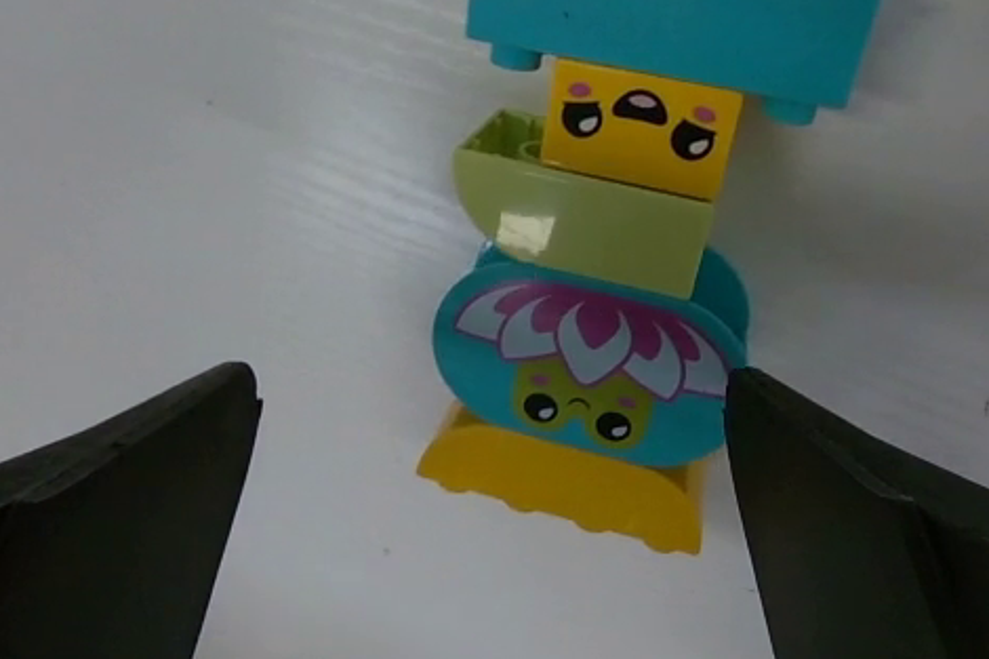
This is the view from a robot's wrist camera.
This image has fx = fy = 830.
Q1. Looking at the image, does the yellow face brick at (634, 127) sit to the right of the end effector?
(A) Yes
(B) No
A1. A

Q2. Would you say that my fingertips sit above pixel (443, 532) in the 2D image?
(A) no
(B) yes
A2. B

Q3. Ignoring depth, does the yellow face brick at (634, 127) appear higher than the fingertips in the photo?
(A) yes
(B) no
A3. A

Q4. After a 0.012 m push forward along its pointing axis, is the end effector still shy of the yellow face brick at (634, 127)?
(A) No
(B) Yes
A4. B

